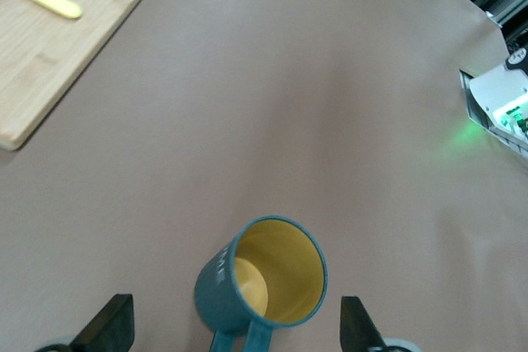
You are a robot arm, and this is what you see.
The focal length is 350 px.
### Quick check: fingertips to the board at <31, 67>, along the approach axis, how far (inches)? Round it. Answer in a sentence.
In the pointing direction, the distance still to close between the jaws and the board at <31, 67> is 7 inches.

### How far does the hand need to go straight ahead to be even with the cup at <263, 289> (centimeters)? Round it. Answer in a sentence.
The forward offset of the cup at <263, 289> from the gripper's fingertips along the tool axis is 17 centimeters.

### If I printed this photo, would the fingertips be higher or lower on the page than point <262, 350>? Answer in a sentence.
In the photo, the fingertips appear higher than point <262, 350>.

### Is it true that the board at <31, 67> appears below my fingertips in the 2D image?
No.

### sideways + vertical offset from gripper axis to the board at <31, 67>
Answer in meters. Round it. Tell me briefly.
Go 0.21 meters left and 0.15 meters up.

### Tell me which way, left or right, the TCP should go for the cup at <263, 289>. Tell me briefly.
The cup at <263, 289> lies to the gripper's right.

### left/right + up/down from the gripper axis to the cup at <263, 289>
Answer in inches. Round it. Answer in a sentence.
It's 1 inch right and 3 inches down in the gripper's frame.

